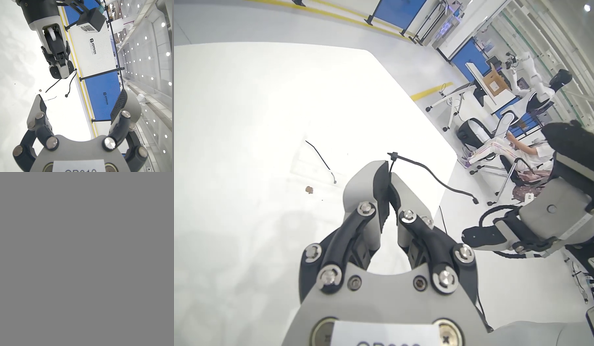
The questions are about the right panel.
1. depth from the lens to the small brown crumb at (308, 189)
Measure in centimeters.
About 25.9 cm.
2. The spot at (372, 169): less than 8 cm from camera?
nope
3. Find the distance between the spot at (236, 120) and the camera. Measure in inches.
I'd say 9.4 in.
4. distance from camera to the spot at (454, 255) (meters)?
Looks like 0.071 m.
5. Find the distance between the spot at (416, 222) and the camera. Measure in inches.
3.2 in or so.
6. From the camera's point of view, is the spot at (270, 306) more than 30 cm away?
nope
